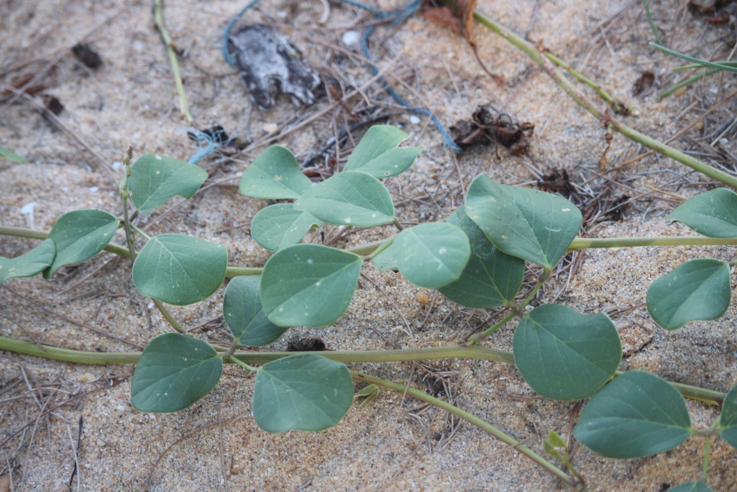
Prompt: Planning a pinch grasp on the heart-shaped leaf near (x=634, y=417): how wide is it in centimeters? Leave out the unit.
Response: 7.2

